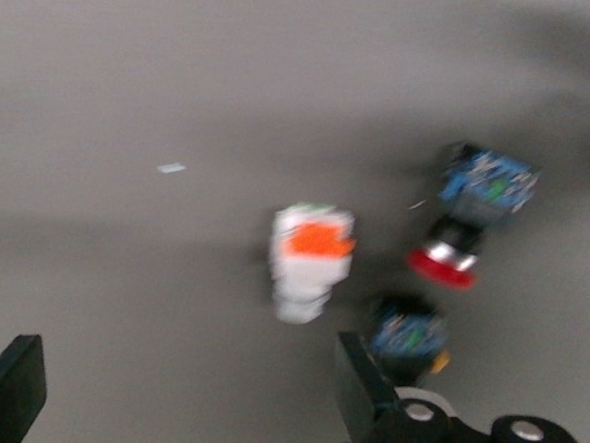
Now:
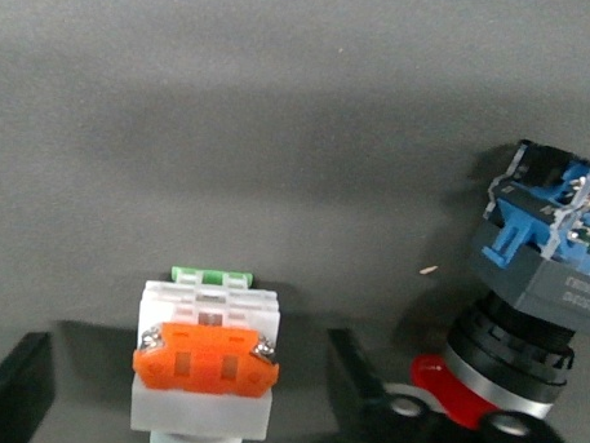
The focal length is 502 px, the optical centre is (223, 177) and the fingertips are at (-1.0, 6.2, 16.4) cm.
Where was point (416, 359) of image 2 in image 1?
[409, 251]
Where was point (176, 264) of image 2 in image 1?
[298, 200]
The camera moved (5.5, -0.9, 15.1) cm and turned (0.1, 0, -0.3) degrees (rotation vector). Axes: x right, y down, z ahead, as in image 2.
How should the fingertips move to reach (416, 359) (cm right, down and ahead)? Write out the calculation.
Match in image 1: (409, 251)
Lens distortion: small
With the camera's turn undone = (409, 251) rotated by (-0.1, 0, 0.3) degrees = (409, 253)
Parallax in y = 253 - 359 = -106 px
Pixels from centre = 253 - 177 = 76 px
Depth = (focal length * move down - pixels from centre * move ahead) / parallax = (502 * (-0.9) - 76 * 15.1) / (-106) = (-451.8 - 1147.6) / (-106) = -1599.4 / (-106) = 15.1 cm
Right of the camera = (x - centre x) * depth / focal length = (416 - 223) * 15.1 / 502 = 5.8 cm
Down from the camera = (y - centre y) * depth / focal length = (359 - 177) * 15.1 / 502 = 5.5 cm
Offset = (right, down, depth) - fingertips = (5.8, 5.5, 15.1) - (-1.0, 6.2, 16.4) = (6.8, -0.7, -1.3) cm
Is that point where the fingertips would close? no
